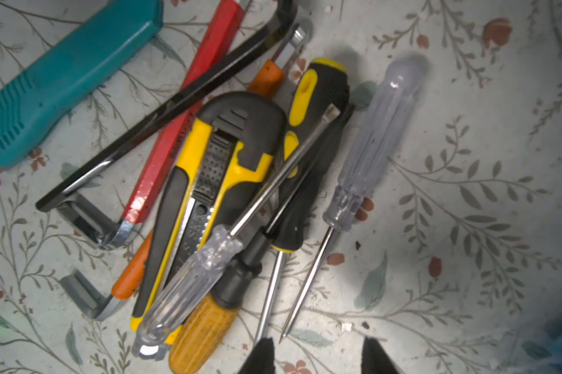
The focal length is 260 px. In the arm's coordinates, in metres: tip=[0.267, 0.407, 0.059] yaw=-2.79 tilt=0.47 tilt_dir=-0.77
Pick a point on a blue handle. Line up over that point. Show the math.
Blue handle: at (22, 112)
Spot straight below the gripper: (334, 300)
Error right in the image ~ -0.186 m
Error up in the image ~ 0.100 m
Image right, in the arm's axes = (cos(yaw), sin(yaw)) = (cos(-2.79), sin(-2.79)) = (-0.939, -0.344)
Image up, in the arm's axes = (-sin(yaw), cos(yaw)) = (0.344, -0.939)
Move = error right * image right + error up * image up = -0.186 * (-0.939, -0.344) + 0.100 * (0.344, -0.939) = (0.209, -0.030) m
Goal = tip + move = (0.267, 0.407) + (0.209, -0.030) = (0.476, 0.377) m
Distance to move = sqrt(0.209**2 + (-0.030)**2) = 0.211 m
Lined up to begin with (within 0.02 m)? 0.211 >= 0.02, so no
